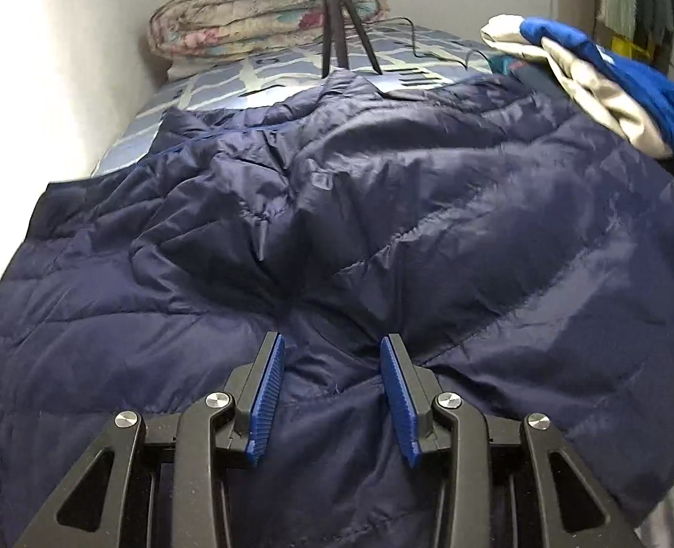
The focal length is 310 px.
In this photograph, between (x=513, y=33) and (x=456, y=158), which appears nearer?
(x=456, y=158)

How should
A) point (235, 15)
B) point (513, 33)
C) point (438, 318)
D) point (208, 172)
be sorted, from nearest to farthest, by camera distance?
1. point (438, 318)
2. point (208, 172)
3. point (513, 33)
4. point (235, 15)

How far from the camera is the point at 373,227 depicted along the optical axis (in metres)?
0.136

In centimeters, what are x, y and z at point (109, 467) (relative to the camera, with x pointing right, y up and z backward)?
(-5.5, -4.8, -4.9)

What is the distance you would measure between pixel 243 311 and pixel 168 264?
0.055m

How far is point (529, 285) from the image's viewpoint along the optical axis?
0.402ft

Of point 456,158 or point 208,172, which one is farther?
point 208,172

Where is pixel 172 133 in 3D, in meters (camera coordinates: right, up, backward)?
(-0.148, 0.126, -0.230)

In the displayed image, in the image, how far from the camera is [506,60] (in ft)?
0.884

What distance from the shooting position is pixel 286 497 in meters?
0.084

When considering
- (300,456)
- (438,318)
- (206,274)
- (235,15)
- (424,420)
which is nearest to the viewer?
(424,420)

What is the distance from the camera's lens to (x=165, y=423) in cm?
6.7

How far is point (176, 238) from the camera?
0.155 m

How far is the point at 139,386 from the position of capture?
110 millimetres

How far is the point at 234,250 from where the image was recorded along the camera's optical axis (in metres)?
0.146

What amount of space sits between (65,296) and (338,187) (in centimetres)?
19.1

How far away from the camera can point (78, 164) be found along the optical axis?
1.123ft

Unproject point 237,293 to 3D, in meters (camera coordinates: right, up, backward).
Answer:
(-0.049, -0.010, -0.146)

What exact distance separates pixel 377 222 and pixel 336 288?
0.115 feet

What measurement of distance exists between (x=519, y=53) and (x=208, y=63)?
78.0 centimetres

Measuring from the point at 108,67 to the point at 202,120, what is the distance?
503 millimetres

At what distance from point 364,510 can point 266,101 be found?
1.488 ft

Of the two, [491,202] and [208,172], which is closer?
[491,202]
